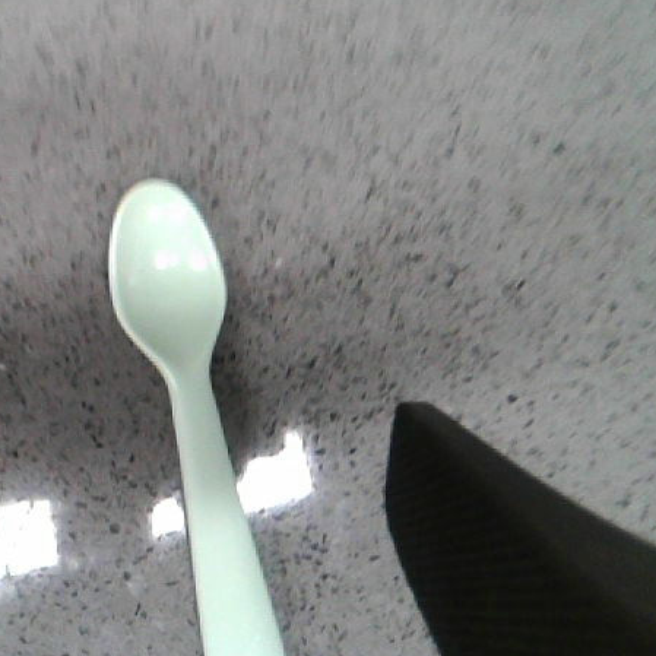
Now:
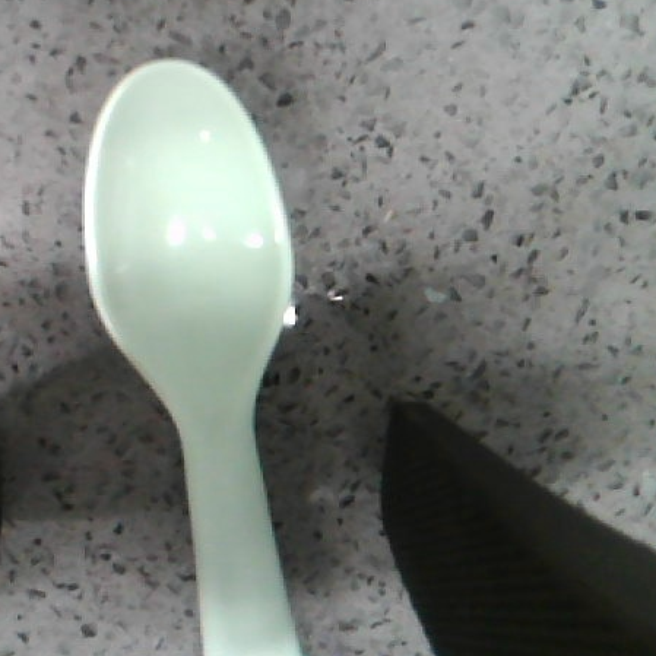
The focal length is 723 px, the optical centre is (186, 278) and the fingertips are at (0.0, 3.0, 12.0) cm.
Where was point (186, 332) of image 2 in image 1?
[168, 321]
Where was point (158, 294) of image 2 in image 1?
[151, 300]
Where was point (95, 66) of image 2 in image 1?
[110, 187]
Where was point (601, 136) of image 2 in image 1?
[386, 217]
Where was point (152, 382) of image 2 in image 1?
[148, 352]
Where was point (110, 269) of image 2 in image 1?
[123, 284]
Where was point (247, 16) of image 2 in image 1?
[192, 161]
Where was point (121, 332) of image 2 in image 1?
[130, 323]
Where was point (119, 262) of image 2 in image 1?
[128, 281]
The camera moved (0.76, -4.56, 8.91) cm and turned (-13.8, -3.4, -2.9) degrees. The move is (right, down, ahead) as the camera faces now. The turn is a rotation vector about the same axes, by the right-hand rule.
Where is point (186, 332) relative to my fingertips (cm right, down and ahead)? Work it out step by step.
Same point in image 1: (168, 321)
Lens distortion: small
Corrected for the turn = (168, 321) rotated by (13.8, 3.4, 2.9) degrees = (213, 145)
Parallax in y = 145 - 332 = -187 px
Pixels from centre = 145 - 278 = -133 px
Depth = (focal length * move down - pixels from centre * move ahead) / parallax = (723 * (-4.56) - (-133) * 8.91) / (-187) = (-3296.88 - (-1185.03)) / (-187) = -2111.85 / (-187) = 11.3 cm
Right of the camera = (x - centre x) * depth / focal length = (186 - 186) * 11.3 / 723 = 0.0 cm
Down from the camera = (y - centre y) * depth / focal length = (332 - 278) * 11.3 / 723 = 0.8 cm
Offset = (right, down, depth) - fingertips = (0.0, 0.8, 11.3) - (0.0, 3.0, 12.0) = (0.0, -2.2, -0.7) cm
Between the fingers? no
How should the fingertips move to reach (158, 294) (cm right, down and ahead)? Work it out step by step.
Same point in image 1: (151, 300)
Lens distortion: small
Corrected for the turn = (151, 300) rotated by (13.8, 3.4, 2.9) degrees = (197, 123)
Parallax in y = 123 - 294 = -171 px
Pixels from centre = 123 - 278 = -155 px
Depth = (focal length * move down - pixels from centre * move ahead) / parallax = (723 * (-4.56) - (-155) * 8.91) / (-171) = (-3296.88 - (-1381.05)) / (-171) = -1915.83 / (-171) = 11.2 cm
Right of the camera = (x - centre x) * depth / focal length = (158 - 186) * 11.2 / 723 = -0.4 cm
Down from the camera = (y - centre y) * depth / focal length = (294 - 278) * 11.2 / 723 = 0.2 cm
Offset = (right, down, depth) - fingertips = (-0.4, 0.2, 11.2) - (0.0, 3.0, 12.0) = (-0.4, -2.8, -0.8) cm
Between the fingers? no
